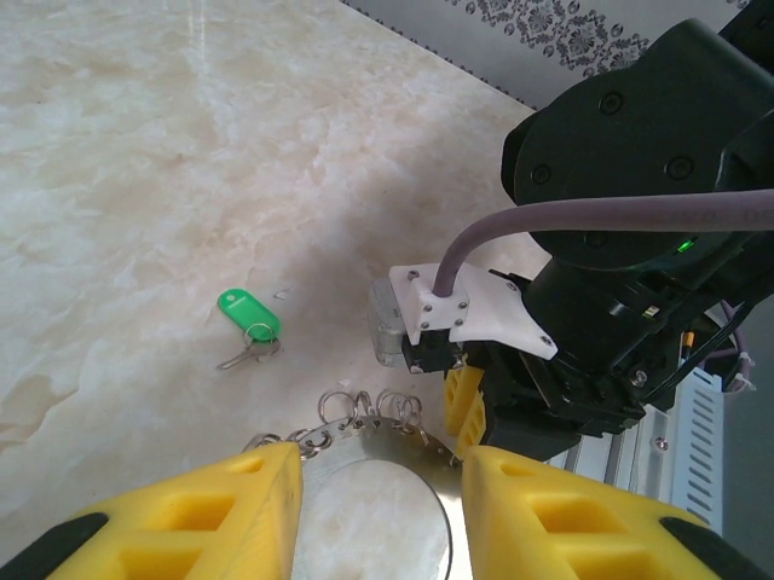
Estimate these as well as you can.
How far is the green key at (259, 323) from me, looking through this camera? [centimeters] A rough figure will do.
approximately 31 cm
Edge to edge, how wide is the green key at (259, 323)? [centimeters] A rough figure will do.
approximately 2 cm
